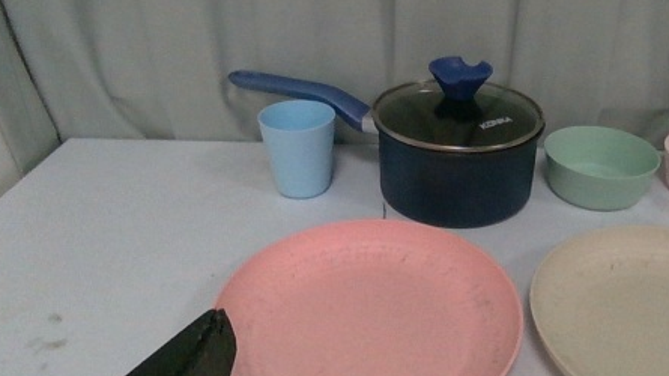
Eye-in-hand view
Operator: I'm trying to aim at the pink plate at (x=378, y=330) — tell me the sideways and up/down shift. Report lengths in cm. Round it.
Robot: 3 cm left, 25 cm down
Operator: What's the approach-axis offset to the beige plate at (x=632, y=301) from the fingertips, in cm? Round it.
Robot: 30 cm
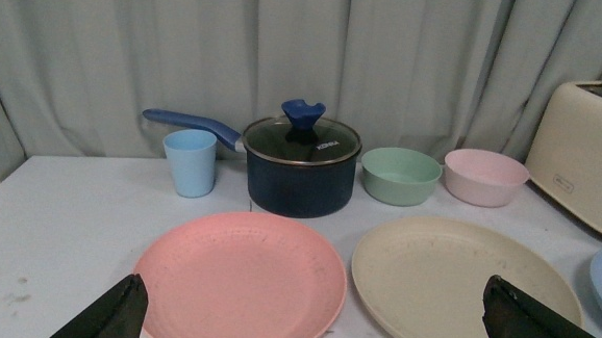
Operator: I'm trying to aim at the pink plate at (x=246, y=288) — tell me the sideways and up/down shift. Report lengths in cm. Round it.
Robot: 3 cm left, 25 cm down
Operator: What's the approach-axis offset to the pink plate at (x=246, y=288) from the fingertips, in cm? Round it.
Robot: 26 cm
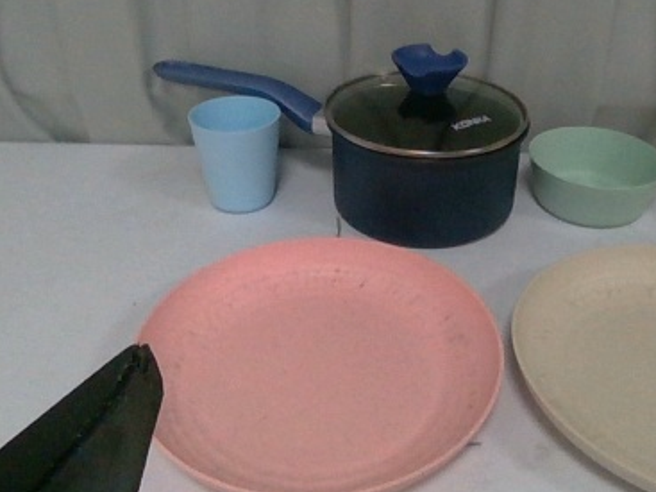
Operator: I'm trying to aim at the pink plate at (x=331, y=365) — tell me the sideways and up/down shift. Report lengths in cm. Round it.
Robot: 3 cm left, 25 cm down
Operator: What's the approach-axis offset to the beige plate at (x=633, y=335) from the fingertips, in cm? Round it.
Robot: 30 cm
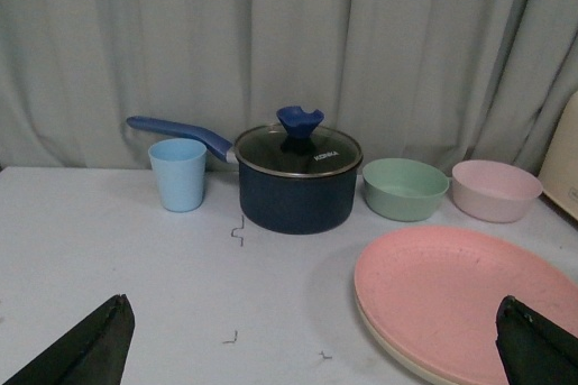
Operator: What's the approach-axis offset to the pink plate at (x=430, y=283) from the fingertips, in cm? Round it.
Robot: 30 cm
